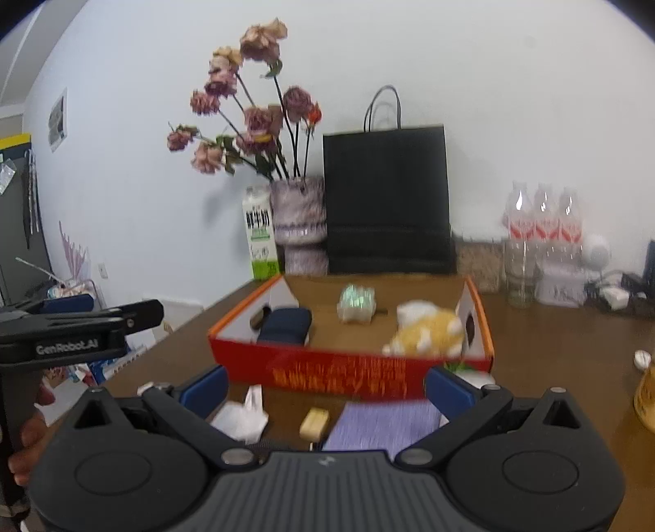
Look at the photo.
To grasp the small shiny packet, the gripper must open about 5.9 cm.
The scene depth at the vase is 62.7 cm.
The z-distance from the camera to the black bag is 55.2 cm.
The distance between the lens and the small shiny packet is 47.1 cm.
